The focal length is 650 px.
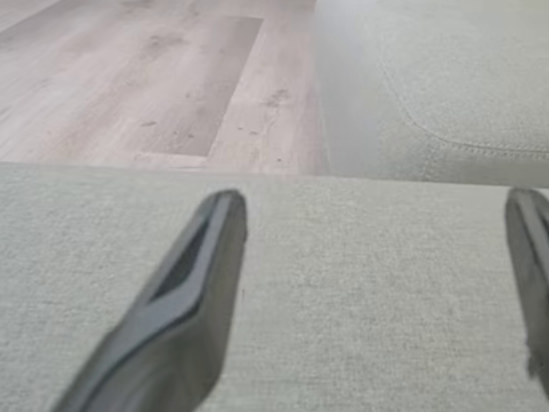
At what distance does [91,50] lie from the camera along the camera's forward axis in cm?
185.7

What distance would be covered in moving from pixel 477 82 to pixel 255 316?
1.607ft

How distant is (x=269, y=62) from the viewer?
185.2 cm

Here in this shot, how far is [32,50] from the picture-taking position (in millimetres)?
1821

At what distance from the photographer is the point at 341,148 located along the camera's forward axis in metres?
0.875

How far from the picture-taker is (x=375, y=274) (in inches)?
12.50

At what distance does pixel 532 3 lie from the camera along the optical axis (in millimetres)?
1104

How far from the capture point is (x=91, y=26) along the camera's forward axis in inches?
82.01

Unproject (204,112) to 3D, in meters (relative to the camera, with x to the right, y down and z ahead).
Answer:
(-0.153, -0.211, 1.493)

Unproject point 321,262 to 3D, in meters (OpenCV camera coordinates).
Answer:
(0.024, 0.028, 0.329)

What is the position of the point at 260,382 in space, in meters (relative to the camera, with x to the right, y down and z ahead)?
(-0.004, 0.066, 0.254)

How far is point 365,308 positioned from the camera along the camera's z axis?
29.4 cm

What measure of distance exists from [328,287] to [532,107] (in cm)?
42.8

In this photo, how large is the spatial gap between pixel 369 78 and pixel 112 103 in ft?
2.822

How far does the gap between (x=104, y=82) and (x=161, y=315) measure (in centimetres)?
162.8

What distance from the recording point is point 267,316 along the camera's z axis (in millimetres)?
289

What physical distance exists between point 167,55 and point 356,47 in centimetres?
102.4
